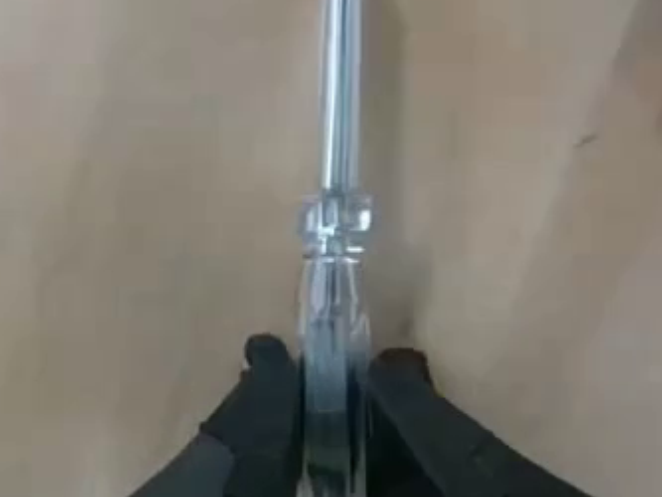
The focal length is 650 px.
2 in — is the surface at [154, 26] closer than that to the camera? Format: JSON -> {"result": false}
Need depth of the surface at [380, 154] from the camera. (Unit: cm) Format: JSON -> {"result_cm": 10.4}
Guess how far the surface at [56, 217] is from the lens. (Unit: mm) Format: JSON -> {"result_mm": 97}
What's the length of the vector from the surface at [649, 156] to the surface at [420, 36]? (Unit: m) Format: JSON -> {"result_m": 0.042}
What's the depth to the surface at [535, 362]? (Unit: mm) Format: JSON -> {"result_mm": 108}
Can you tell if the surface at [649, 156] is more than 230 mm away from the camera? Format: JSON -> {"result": false}
